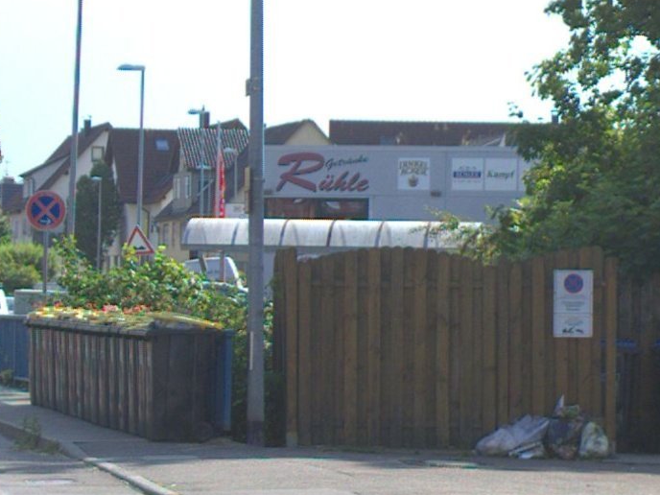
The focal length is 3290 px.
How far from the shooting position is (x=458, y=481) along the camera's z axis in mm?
24866

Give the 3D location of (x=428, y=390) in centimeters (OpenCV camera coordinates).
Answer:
(89, 129, 2963)

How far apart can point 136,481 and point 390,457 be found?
2.86 m

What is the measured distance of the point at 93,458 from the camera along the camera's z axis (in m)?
27.8

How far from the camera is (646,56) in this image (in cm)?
4431

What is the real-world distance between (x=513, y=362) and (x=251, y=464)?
3950 millimetres

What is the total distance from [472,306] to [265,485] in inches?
224

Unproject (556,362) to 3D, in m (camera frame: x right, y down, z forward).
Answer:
(2.05, 1.03, 29.75)

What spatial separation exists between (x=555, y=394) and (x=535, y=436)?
45cm

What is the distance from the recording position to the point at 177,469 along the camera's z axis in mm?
26081

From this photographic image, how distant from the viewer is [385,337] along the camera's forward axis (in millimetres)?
29659

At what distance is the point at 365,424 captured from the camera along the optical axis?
97.3 feet

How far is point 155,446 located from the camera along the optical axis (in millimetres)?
28624

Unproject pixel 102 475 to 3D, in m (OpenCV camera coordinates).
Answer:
(-1.82, 1.80, 26.20)

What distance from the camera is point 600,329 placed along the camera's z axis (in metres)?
29.7

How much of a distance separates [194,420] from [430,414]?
214cm

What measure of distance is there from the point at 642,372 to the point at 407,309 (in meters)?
2.19

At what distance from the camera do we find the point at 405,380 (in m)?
29.7
